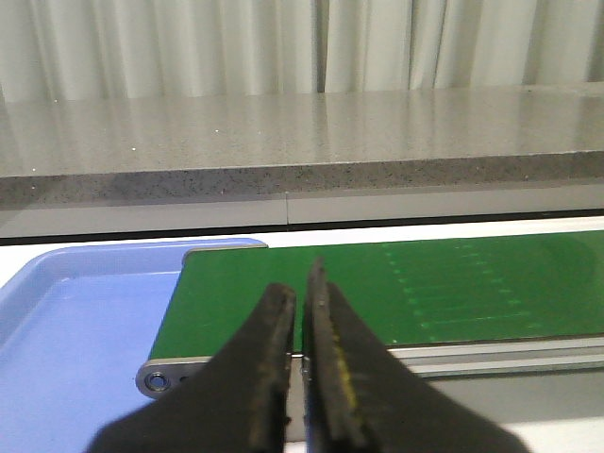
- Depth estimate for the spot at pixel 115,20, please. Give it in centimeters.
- about 107.6 centimeters
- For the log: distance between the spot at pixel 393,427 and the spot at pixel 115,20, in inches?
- about 47.2 inches
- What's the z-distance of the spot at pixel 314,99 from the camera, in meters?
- about 1.069 meters
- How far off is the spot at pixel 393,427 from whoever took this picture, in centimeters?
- about 6.1 centimeters
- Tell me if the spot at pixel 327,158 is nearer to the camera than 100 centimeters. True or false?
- true
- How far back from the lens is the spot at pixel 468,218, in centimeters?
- about 63.9 centimeters
